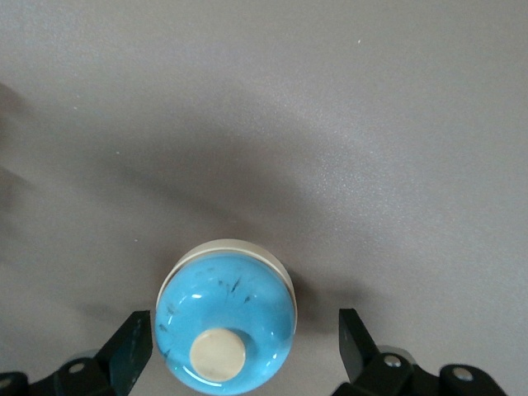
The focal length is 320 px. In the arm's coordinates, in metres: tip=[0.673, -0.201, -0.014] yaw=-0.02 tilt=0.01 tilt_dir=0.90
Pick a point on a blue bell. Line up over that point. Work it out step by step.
Blue bell: at (228, 326)
Where the gripper would land: (244, 315)
Error right in the picture ≈ -0.003 m
Error up in the picture ≈ 0.019 m, after correcting for the viewing angle (in raw pixels, the point is below the landing spot)
Picture right, in the arm's axes = (cos(yaw), sin(yaw)) = (cos(-0.02), sin(-0.02)) = (1.000, -0.020)
Picture up, in the arm's axes = (-sin(yaw), cos(yaw)) = (0.020, 1.000)
Move = error right · picture right + error up · picture up = -0.003 · (1.000, -0.020) + 0.019 · (0.020, 1.000) = (-0.003, 0.019) m
New position = tip + move = (0.673, -0.201) + (-0.003, 0.019) = (0.670, -0.182) m
Distance to move = √((-0.003)² + 0.019²) = 0.019 m
Lined up before the move (within 0.02 m)? 0.019 < 0.02, so yes
